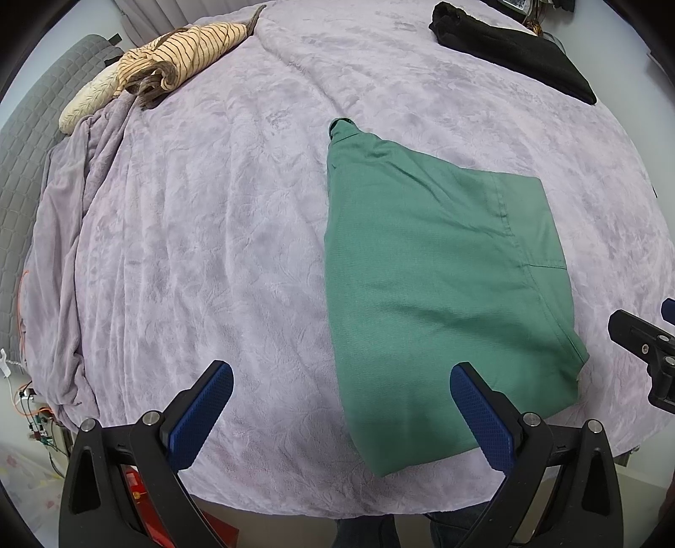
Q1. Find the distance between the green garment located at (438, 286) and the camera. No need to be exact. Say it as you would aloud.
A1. Twenty-four centimetres

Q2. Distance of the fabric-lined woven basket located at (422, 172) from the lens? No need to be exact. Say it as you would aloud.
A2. Can't see any fabric-lined woven basket

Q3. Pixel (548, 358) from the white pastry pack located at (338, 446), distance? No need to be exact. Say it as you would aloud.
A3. Not in this picture

